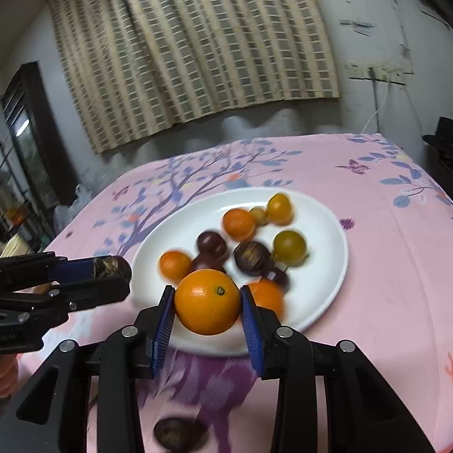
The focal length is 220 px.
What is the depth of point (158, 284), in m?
0.257
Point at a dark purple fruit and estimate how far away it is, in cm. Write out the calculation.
Location: (203, 261)
Opposite edges: (191, 262), (220, 263)
Size in the image = √((220 − 191)² + (263 − 262)²) = 29 px
True size ≈ 3.0 cm
Distance = focal length × true size / size in the image = 220 × 3.0 / 29 = 22.8 cm
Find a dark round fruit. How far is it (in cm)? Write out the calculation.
Location: (252, 257)
Opposite edges: (242, 271), (260, 242)
Size in the image = √((260 − 242)² + (271 − 242)²) = 34 px
True size ≈ 3.6 cm
Distance = focal length × true size / size in the image = 220 × 3.6 / 34 = 23.3 cm
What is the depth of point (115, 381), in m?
0.051
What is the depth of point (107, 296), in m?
0.121
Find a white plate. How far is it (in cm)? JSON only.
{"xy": [315, 282], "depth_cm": 19.4}
